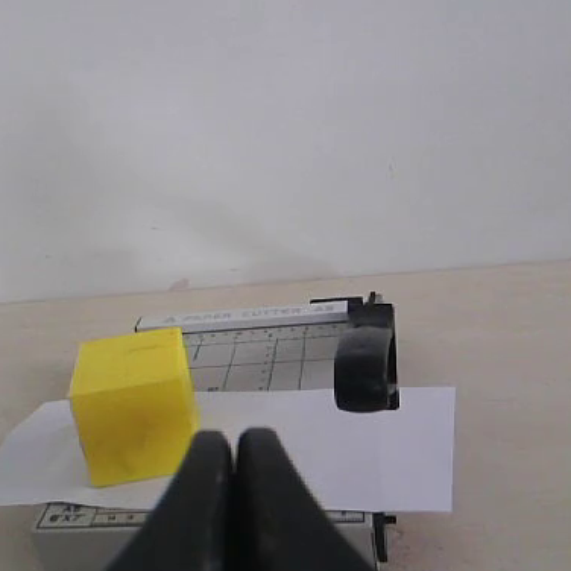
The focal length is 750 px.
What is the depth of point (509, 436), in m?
0.45
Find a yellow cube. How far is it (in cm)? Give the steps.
Position in the image: (134, 401)
Edge pixels: (121, 336), (146, 477)
Apparent span = sqrt((146 - 121)**2 + (477 - 336)**2) = 143 px
Physical span ~ 8.1 cm
Distance = focal length * physical span / apparent span = 750 * 8.1 / 143 = 42.5 cm
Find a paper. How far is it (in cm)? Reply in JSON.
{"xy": [369, 462], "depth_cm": 39.1}
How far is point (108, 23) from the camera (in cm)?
62.9
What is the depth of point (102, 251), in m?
0.73
